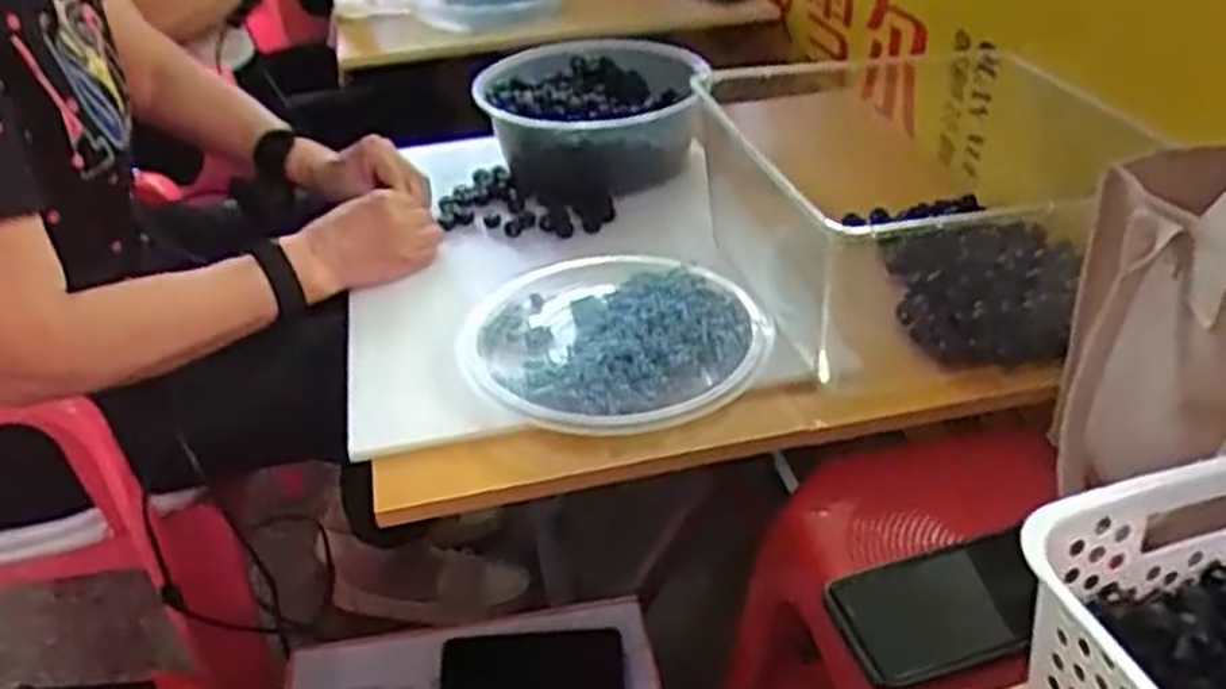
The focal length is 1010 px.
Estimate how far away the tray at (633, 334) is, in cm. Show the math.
Opposite edges: (455, 344), (773, 344)
Physical span ≈ 24.7 cm
Span in the image = 773 − 455 = 318 px
Depth = focal length × physical span ÷ span in the image = 1010 × 24.7 ÷ 318 = 78.4 cm
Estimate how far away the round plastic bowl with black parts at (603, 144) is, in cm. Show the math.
Opposite edges: (473, 100), (696, 100)
Physical span ≈ 23.2 cm
Span in the image = 696 − 473 = 223 px
Depth = focal length × physical span ÷ span in the image = 1010 × 23.2 ÷ 223 = 105.1 cm
